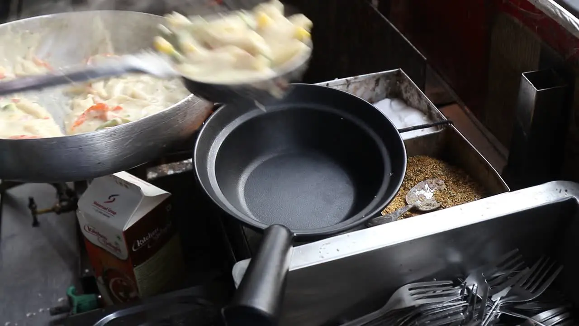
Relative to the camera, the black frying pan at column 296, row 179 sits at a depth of 79.6 centimeters.
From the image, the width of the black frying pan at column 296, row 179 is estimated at 18.9 centimeters.
